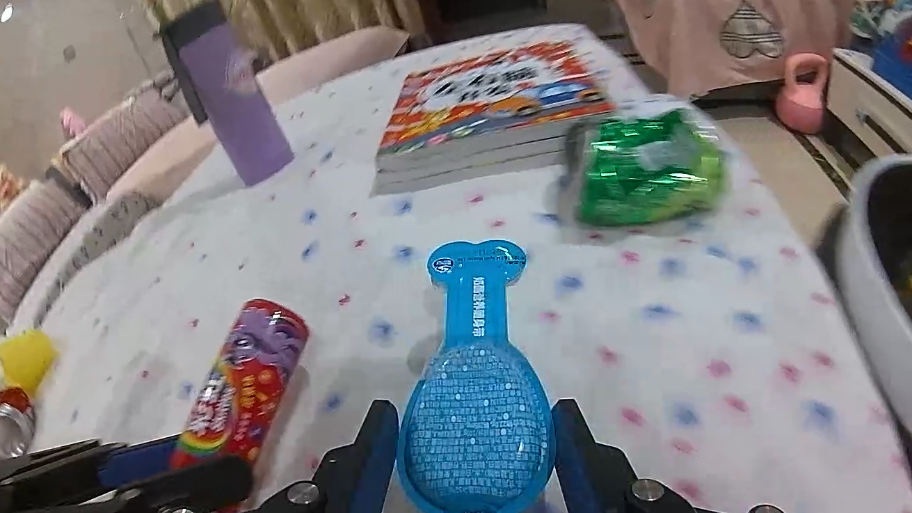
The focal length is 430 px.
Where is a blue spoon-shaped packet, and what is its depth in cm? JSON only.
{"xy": [476, 401], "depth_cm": 10.6}
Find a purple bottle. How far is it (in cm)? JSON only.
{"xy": [232, 101], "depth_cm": 31.9}
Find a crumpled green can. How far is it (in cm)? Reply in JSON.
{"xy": [650, 168], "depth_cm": 19.2}
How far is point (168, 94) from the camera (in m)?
1.848
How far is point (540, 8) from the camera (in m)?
2.767
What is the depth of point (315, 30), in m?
1.856
